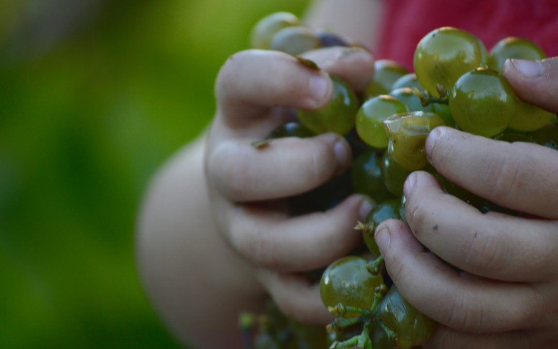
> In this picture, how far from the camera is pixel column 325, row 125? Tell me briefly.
225 millimeters from the camera.
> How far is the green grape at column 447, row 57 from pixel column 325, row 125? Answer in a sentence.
I'd say 40 millimeters.
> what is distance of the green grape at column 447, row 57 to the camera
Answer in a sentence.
I'd estimate 199 millimeters.
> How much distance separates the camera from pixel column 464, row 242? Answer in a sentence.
The depth is 180 millimeters.
